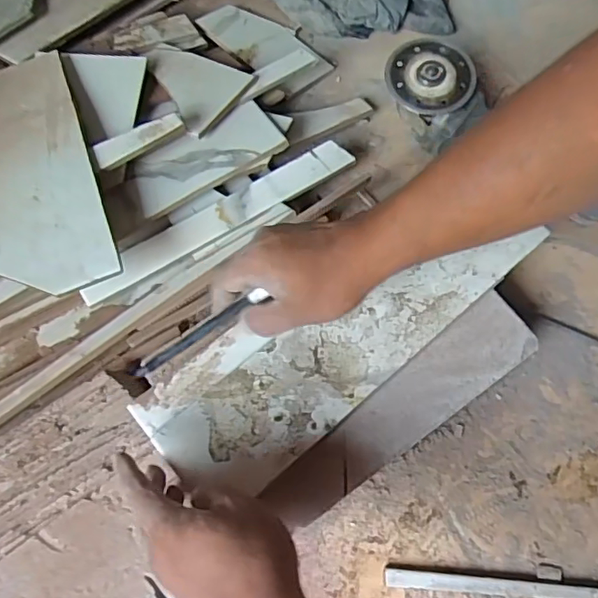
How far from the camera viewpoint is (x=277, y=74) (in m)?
0.628

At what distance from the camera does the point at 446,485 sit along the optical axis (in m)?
0.521

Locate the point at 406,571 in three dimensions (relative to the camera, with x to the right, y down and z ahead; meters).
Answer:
(0.094, 0.236, 0.482)

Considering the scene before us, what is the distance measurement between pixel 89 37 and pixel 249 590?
63.2 cm

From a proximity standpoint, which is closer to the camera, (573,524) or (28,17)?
(573,524)

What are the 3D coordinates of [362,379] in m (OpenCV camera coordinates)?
(0.054, 0.068, 0.466)

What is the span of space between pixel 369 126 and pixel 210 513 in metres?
0.507

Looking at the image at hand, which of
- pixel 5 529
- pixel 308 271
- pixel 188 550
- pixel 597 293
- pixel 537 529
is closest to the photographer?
pixel 188 550

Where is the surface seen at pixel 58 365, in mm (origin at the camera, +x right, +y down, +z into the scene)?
(-223, 62, 516)

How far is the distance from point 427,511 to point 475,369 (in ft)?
0.463

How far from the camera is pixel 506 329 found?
0.504 metres

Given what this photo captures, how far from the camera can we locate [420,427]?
46.8cm

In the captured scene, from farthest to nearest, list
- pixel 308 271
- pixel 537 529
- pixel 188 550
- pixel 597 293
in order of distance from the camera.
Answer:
pixel 597 293, pixel 537 529, pixel 308 271, pixel 188 550

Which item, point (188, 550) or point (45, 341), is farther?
point (45, 341)

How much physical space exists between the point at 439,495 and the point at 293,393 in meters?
0.180

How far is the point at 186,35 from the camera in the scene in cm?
68.2

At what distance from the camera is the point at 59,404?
46.8 cm

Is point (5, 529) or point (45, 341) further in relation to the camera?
point (45, 341)

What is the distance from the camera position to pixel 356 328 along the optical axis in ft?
1.586

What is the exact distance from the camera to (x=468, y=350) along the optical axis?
497mm

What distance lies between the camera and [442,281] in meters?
0.504

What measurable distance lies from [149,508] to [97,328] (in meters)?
0.241

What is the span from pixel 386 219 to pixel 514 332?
0.210 m
